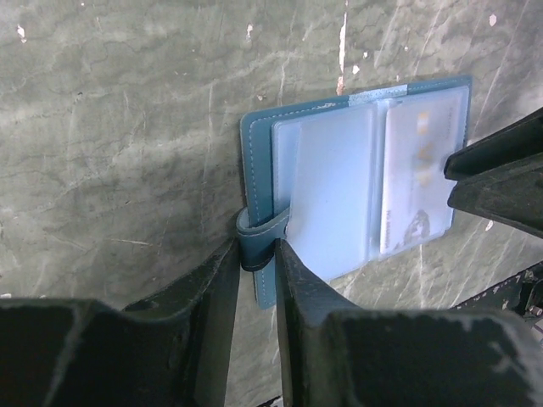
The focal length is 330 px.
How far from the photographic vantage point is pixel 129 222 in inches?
5.20

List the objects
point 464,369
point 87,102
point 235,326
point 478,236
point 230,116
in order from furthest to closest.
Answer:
point 478,236, point 235,326, point 230,116, point 87,102, point 464,369

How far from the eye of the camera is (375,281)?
224mm

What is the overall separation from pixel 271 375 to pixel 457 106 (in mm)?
197

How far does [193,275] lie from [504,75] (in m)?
0.247

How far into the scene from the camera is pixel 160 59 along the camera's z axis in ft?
0.392

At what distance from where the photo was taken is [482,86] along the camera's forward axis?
0.216 metres

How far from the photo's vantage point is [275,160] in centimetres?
14.2

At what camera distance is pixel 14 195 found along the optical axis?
11.1 cm

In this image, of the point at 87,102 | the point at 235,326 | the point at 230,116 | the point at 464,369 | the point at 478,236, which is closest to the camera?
the point at 464,369

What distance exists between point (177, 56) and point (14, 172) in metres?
0.068

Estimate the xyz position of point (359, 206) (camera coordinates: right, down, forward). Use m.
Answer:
(0.048, 0.000, 0.178)

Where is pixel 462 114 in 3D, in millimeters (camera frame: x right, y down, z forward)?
(116, -55, 198)

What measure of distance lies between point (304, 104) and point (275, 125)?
0.019m

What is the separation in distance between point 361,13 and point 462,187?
3.75 inches

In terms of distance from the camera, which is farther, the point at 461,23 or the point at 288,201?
the point at 461,23

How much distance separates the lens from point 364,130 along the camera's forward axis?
0.165 m

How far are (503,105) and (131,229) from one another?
0.257 meters

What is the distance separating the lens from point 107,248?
0.131m

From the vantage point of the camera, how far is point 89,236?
0.126 m

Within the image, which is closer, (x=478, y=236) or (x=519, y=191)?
(x=519, y=191)

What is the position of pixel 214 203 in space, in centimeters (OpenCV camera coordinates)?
(-2.5, -0.1, 14.8)

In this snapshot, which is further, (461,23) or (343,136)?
(461,23)
